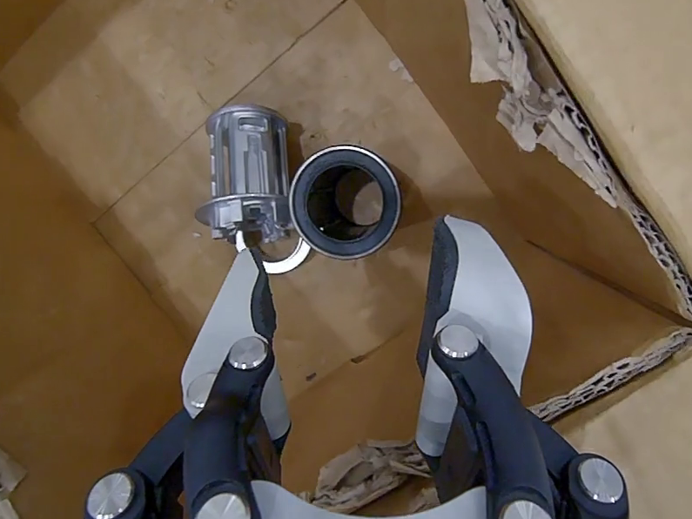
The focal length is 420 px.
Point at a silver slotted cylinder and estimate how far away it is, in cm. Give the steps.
Location: (247, 169)
Endpoints: (244, 104), (244, 232)
Size in pixels = 232 − 104 = 128 px
Real size ≈ 6.7 cm
Depth = focal length × real size ÷ size in pixels = 420 × 6.7 ÷ 128 = 22.0 cm
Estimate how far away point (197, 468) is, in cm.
6.9
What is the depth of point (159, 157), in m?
0.26
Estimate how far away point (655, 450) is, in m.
0.10
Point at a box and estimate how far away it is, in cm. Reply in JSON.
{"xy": [640, 11], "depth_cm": 9.4}
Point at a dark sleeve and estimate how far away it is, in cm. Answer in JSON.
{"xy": [344, 205], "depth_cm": 25.8}
